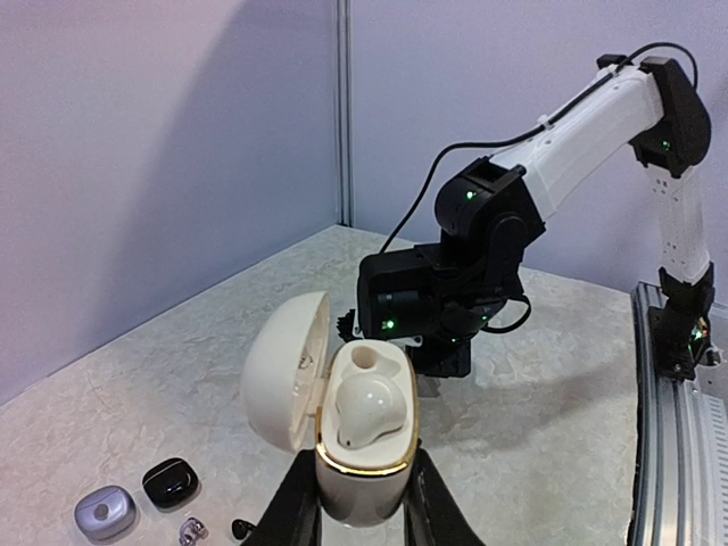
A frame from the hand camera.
> How much is the distance from the point at (400,400) to the point at (380,418), in millimetres? No need to be exact.
7 mm.
> Please determine whether the point at (71,230) is closer to the camera than the point at (400,400).
No.
> Based on this photo, what's the distance between the point at (183,230) and the point at (71,230), in millimetres? No need to be exact.
206 mm.
> Give me the depth of the point at (118,117). (Unit: millimetres) No need to be exact.
467 mm.
> I'm wondering how far the point at (619,446) is from the point at (305,425). (Unit: millimetres) No need to be exact.
424 mm.
> Depth estimate for the point at (380,418), please. (Unit: millimetres) No need to be exact.
75 mm.
> how far away is the point at (183,230) from the camera in this shot
(Unit: millimetres) No need to be exact.
621 mm.
